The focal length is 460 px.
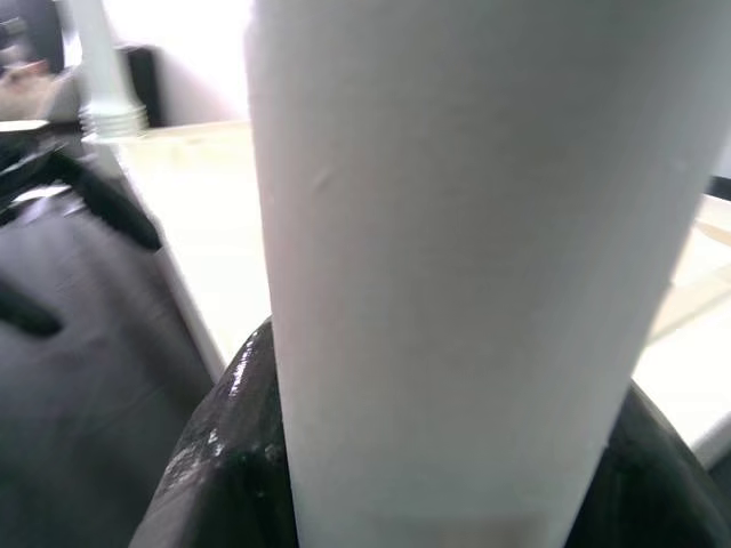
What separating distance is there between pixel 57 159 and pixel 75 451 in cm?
13.3

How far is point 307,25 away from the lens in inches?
1.86

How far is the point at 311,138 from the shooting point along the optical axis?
0.170 ft

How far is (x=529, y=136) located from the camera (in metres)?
0.045

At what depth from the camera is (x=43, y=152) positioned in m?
0.214

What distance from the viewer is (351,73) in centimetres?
4.7

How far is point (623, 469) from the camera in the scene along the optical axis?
0.058m

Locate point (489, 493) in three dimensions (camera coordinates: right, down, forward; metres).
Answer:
(0.015, 0.027, 0.055)

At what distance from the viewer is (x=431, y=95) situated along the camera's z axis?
1.79 inches

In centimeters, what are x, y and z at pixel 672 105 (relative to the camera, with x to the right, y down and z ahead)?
(3.0, -1.6, 4.5)

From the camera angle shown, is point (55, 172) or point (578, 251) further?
point (55, 172)

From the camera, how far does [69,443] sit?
181mm

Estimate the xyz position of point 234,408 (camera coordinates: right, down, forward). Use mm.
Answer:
(-17, 18, 61)

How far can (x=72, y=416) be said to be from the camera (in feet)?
0.633

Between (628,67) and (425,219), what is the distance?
2.4 centimetres

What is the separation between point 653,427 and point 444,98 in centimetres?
5.1

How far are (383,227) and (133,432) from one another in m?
0.181

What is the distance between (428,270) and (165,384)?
19.7 cm

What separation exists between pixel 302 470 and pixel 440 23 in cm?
5.3

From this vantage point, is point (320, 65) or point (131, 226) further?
point (131, 226)
